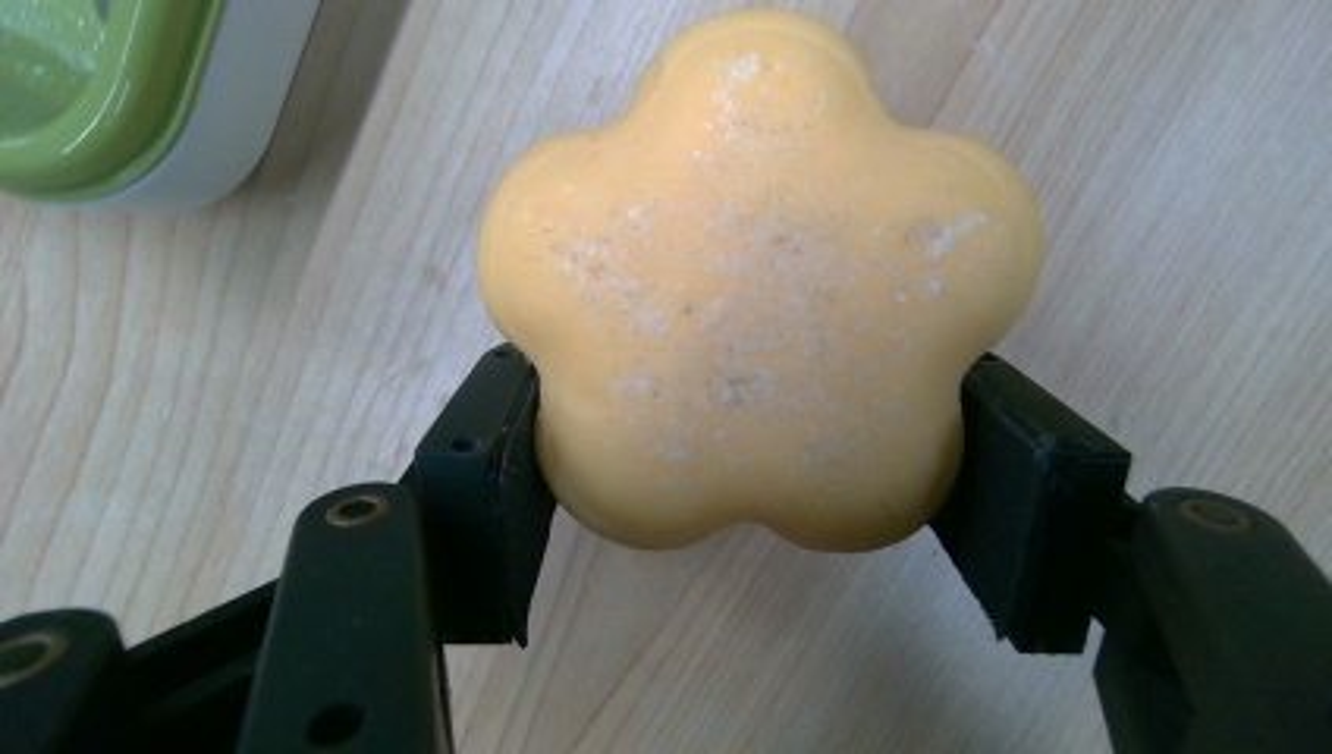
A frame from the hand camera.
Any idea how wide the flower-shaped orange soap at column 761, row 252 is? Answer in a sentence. The real width of the flower-shaped orange soap at column 761, row 252 is roughly 5.2 cm.
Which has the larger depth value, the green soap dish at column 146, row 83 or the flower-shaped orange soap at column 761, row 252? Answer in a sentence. Between the green soap dish at column 146, row 83 and the flower-shaped orange soap at column 761, row 252, the object deeper in the scene is the green soap dish.
